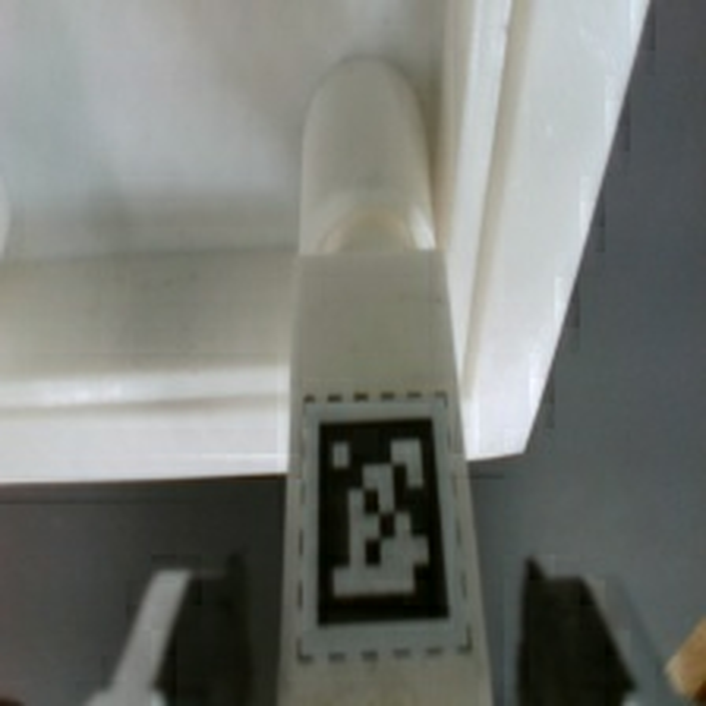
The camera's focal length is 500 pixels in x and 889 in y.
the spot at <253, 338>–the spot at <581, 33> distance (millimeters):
89
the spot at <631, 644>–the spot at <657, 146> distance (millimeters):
96
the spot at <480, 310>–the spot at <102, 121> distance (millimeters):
100
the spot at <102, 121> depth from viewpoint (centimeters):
13
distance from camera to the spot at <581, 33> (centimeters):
9
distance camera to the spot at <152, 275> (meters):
0.14
